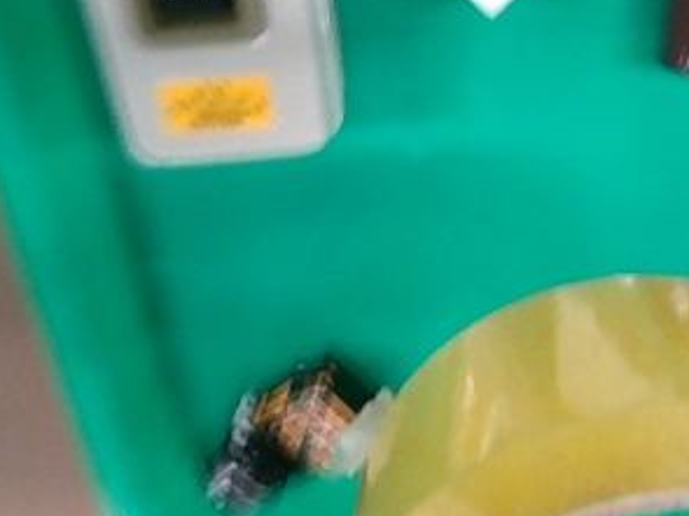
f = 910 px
<question>Locate the tape and estimate the distance from the camera (centimetres).</question>
<answer>669,416, 11.6 cm</answer>
<question>Let me know the depth of point 409,486. Use centimetres.</question>
<answer>13.1 cm</answer>
